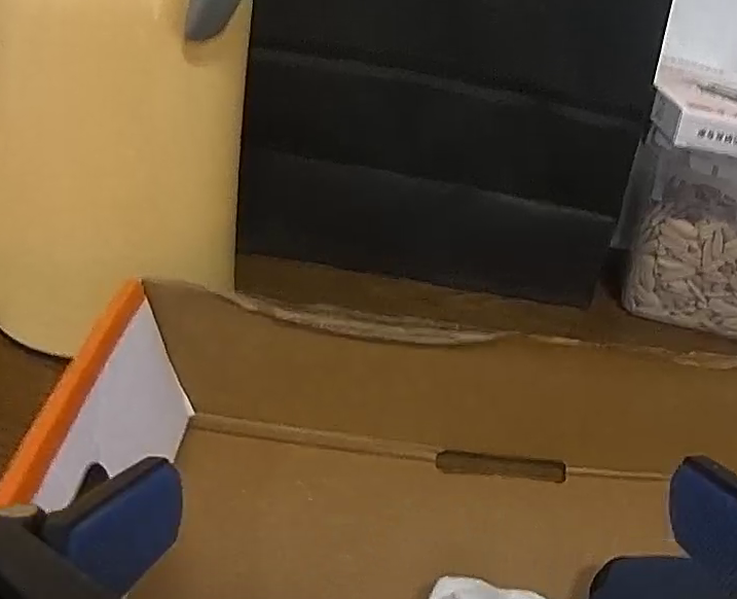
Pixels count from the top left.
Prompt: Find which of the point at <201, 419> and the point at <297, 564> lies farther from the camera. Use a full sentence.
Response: Between the point at <201, 419> and the point at <297, 564>, the more distant from the lens is the point at <201, 419>.

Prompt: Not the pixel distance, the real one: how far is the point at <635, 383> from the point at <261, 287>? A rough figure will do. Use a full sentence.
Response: A string stretched from the point at <635, 383> to the point at <261, 287> would measure 23 centimetres.

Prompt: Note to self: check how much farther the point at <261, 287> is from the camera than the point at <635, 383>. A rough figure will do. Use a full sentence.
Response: Measured from the camera, the point at <261, 287> sits behind the point at <635, 383> by 14 centimetres.

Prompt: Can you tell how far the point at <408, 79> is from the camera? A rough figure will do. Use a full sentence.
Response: The point at <408, 79> lies at roughly 43 centimetres from the camera.

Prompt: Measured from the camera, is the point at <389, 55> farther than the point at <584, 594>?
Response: Yes

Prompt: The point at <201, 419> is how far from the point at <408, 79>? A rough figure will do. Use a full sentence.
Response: The distance of the point at <408, 79> from the point at <201, 419> is about 23 centimetres.

